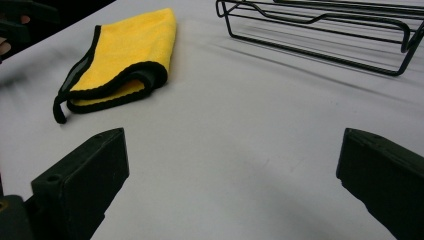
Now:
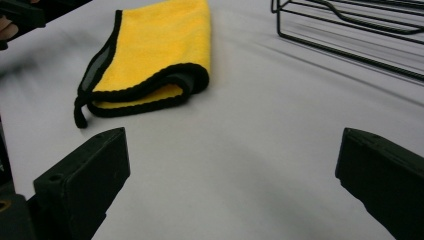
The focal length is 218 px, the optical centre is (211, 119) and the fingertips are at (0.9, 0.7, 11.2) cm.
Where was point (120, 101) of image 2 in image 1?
[94, 98]
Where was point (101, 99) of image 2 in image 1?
[78, 97]
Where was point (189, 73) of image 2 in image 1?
[149, 70]
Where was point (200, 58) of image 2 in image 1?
[158, 57]
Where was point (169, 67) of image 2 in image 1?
[132, 65]
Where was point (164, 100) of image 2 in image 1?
[130, 95]
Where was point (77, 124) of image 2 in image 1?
[56, 119]
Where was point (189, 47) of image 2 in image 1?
[152, 49]
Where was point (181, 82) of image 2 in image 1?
[142, 77]
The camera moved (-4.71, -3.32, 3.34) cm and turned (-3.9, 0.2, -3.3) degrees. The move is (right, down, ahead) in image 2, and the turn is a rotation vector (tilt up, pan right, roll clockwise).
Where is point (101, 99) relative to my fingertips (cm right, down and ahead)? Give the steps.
Same point in image 1: (78, 97)
Lens distortion: small
Without the rotation = (78, 97) rotated by (3.9, -0.2, 3.3) degrees = (77, 74)
Disparity in y = 74 - 99 = -25 px
Pixels from centre = 74 - 119 = -45 px
Depth = (focal length × move down - pixels from centre × move ahead) / disparity = (218 × (-3.32) - (-45) × 3.34) / (-25) = (-723.76 - (-150.3)) / (-25) = -573.46 / (-25) = 22.9 cm
Right of the camera = (x - centre x) × depth / focal length = (101 - 211) × 22.9 / 218 = -11.6 cm
Down from the camera = (y - centre y) × depth / focal length = (99 - 119) × 22.9 / 218 = -2.1 cm
Offset = (right, down, depth) - fingertips = (-11.6, -2.1, 22.9) - (0.9, 0.7, 11.2) = (-12.5, -2.8, 11.7) cm
Between the fingers? no
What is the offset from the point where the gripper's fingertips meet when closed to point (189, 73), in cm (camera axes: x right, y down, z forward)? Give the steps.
Same point in image 1: (149, 70)
Lens distortion: small
Without the rotation = (149, 70) rotated by (3.9, -0.2, 3.3) degrees = (150, 50)
Disparity in x = 150 - 189 = -39 px
Pixels from centre = 150 - 211 = -61 px
Depth = (focal length × move right - pixels from centre × move ahead) / disparity = (218 × (-4.71) - (-61) × 3.34) / (-39) = (-1026.78 - (-203.74)) / (-39) = -823.04 / (-39) = 21.1 cm
Right of the camera = (x - centre x) × depth / focal length = (189 - 211) × 21.1 / 218 = -2.1 cm
Down from the camera = (y - centre y) × depth / focal length = (73 - 119) × 21.1 / 218 = -4.5 cm
Offset = (right, down, depth) - fingertips = (-2.1, -4.5, 21.1) - (0.9, 0.7, 11.2) = (-3.0, -5.2, 9.9) cm
Between the fingers? no
